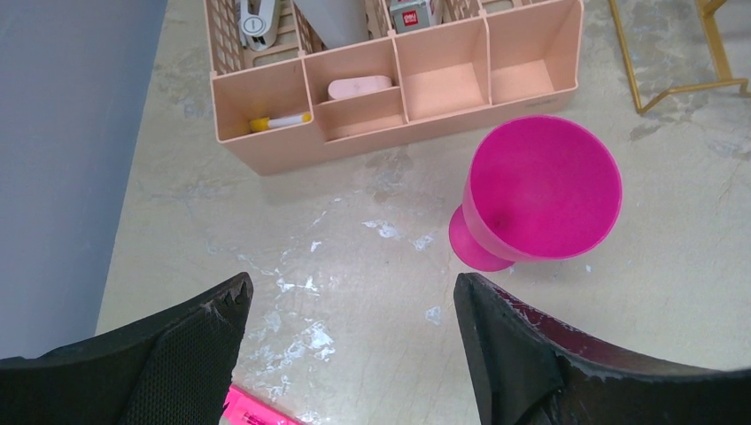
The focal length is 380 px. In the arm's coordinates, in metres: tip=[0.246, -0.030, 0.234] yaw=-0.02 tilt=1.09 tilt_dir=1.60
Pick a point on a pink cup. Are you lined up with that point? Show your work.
Pink cup: at (536, 214)
Where the gripper would land if lowered straight down: (392, 301)
Error right in the image ≈ 0.113 m
Error up in the image ≈ 0.061 m
Image right, in the arm's axes = (cos(yaw), sin(yaw)) = (cos(-0.02), sin(-0.02)) = (1.000, -0.020)
Image up, in the arm's axes = (-sin(yaw), cos(yaw)) = (0.020, 1.000)
Move = error right · image right + error up · image up = 0.113 · (1.000, -0.020) + 0.061 · (0.020, 1.000) = (0.114, 0.059) m
Goal = tip + move = (0.246, -0.030) + (0.114, 0.059) = (0.360, 0.029) m
Distance to move = √(0.114² + 0.059²) = 0.128 m
Lined up (within 0.02 m)? 0.128 ≥ 0.02, so no
